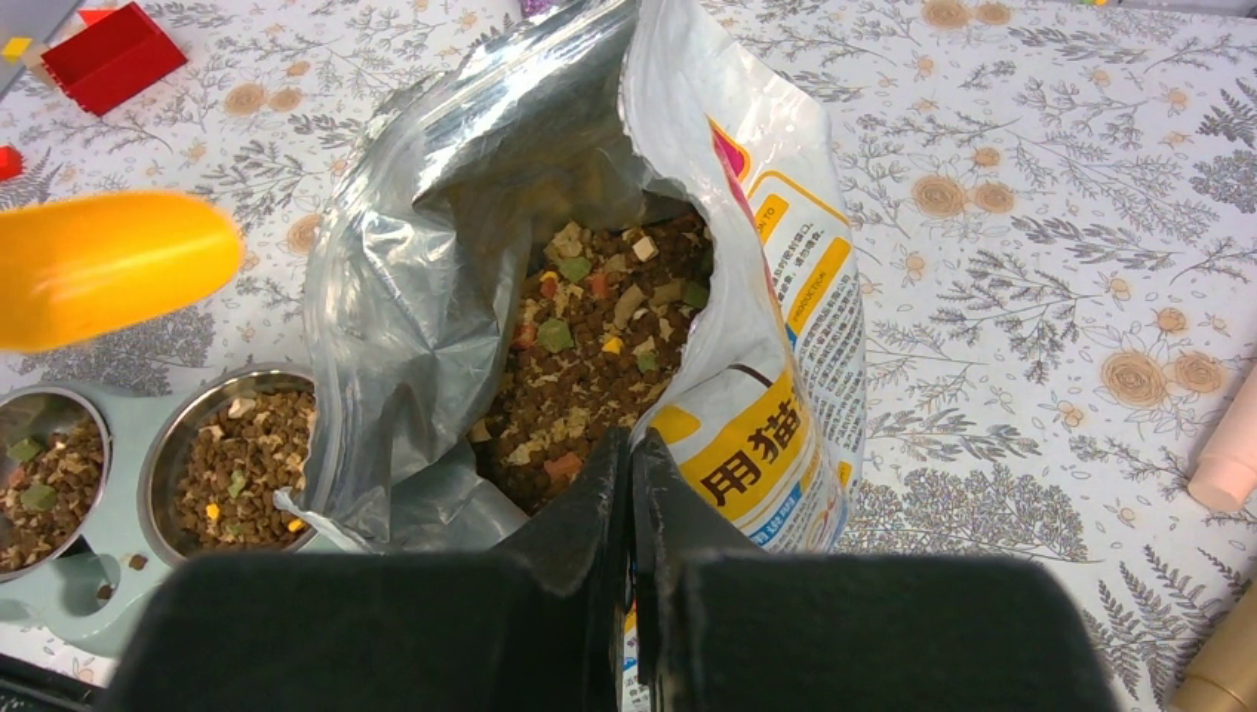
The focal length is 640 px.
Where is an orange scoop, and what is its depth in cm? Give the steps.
Position in the image: (111, 258)
Edges: (104, 196), (126, 326)
Size in the image = sqrt((126 - 104)**2 + (326 - 196)**2) = 132 px
Real size ~ 6.0 cm
Depth = focal length * real size / size in the image = 640 * 6.0 / 132 = 29.1 cm
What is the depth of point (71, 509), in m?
0.395
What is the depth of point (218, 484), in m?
0.381
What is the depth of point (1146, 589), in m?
0.368
